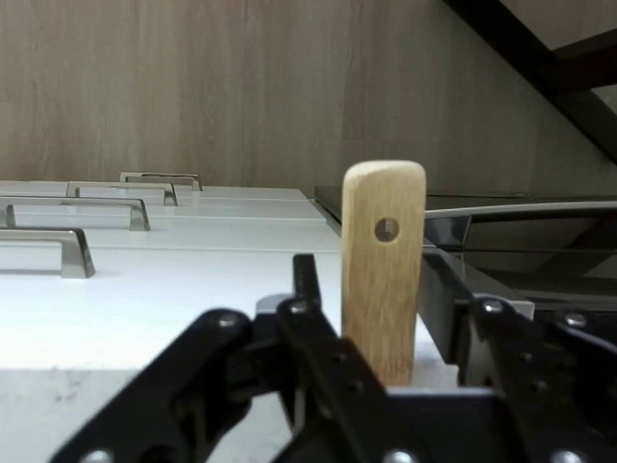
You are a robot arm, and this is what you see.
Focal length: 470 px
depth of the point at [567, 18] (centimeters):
110.2
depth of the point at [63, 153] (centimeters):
104.5
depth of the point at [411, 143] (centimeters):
112.2
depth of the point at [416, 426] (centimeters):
8.7
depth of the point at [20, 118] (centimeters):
102.2
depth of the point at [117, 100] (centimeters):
104.0
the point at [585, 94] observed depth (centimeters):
103.5
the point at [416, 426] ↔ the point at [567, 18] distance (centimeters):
126.8
